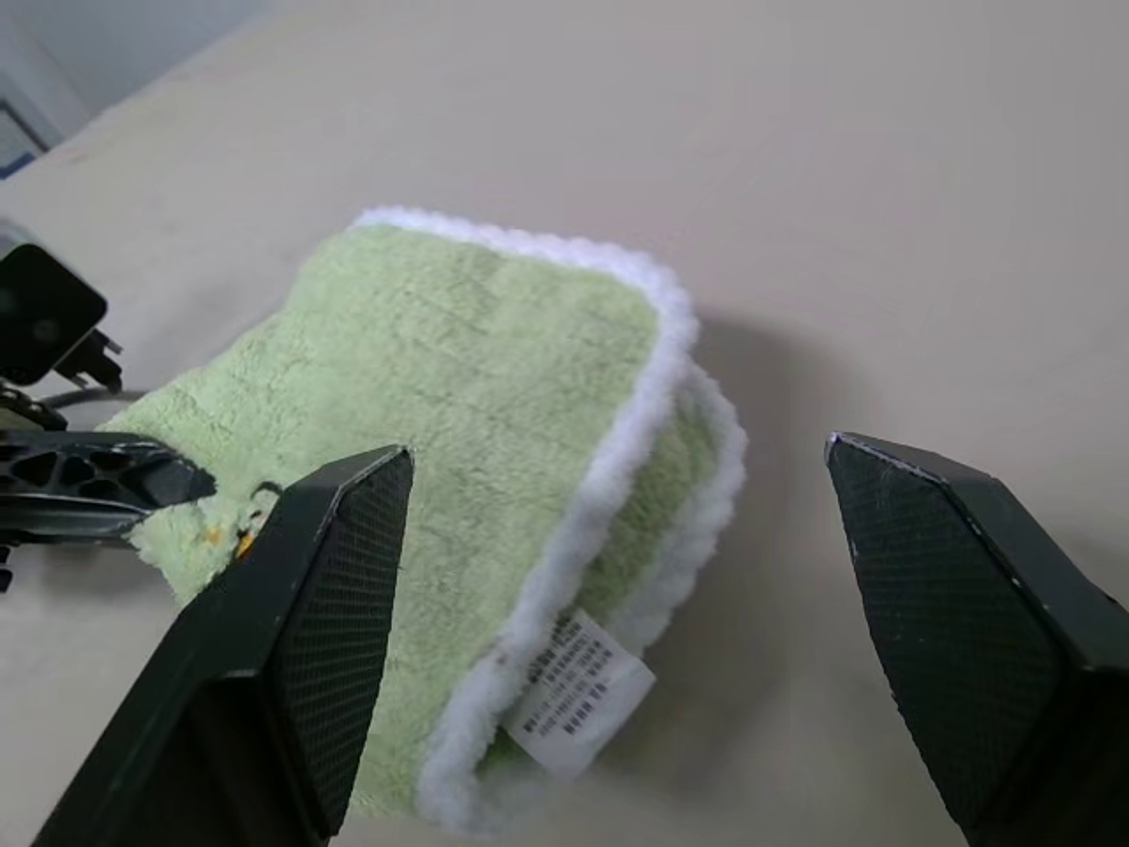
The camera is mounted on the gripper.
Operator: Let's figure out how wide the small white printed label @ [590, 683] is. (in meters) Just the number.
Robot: 0.023
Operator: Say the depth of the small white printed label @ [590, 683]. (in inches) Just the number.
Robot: 4.7
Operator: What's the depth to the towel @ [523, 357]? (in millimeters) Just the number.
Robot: 153
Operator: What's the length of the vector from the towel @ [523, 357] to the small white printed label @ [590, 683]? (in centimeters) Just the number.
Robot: 6.9
